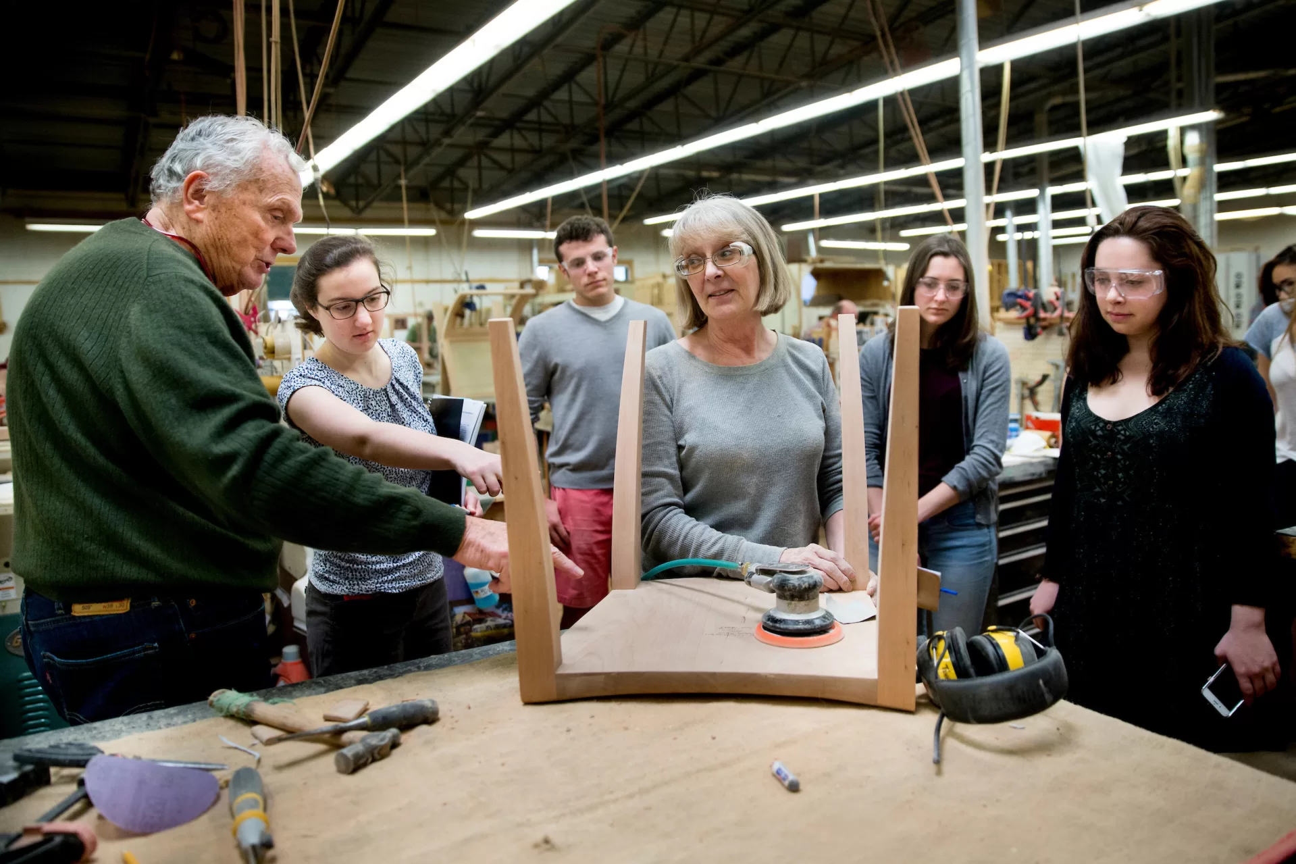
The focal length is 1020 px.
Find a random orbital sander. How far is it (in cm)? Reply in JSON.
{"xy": [793, 606], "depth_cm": 153.7}
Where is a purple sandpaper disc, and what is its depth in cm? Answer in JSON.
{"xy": [148, 793], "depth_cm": 116.8}
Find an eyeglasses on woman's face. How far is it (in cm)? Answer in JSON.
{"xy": [716, 259], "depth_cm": 188.4}
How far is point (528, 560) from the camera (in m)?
1.414
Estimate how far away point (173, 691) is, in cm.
153.4
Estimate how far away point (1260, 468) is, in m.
1.797
